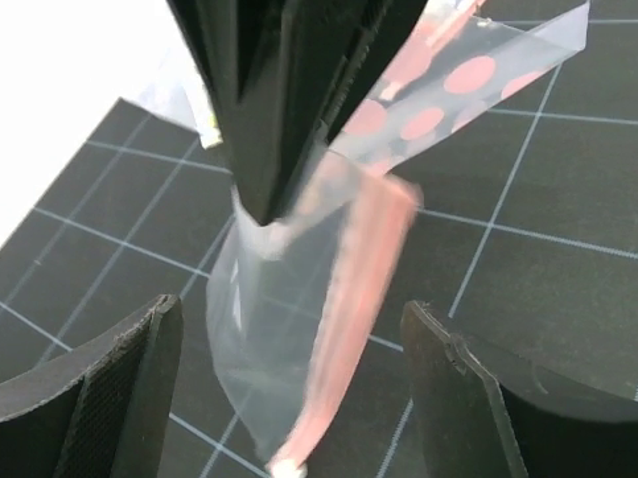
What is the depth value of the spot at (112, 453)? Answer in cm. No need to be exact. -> Estimated at 9 centimeters.
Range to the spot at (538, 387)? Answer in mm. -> Approximately 84 millimeters.
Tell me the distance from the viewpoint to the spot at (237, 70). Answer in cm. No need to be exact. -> It's roughly 14 centimeters from the lens.
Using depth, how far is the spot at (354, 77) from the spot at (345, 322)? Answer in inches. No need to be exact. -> About 3 inches apart.
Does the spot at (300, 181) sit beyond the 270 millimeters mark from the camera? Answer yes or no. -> no
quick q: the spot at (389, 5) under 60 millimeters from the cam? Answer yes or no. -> no
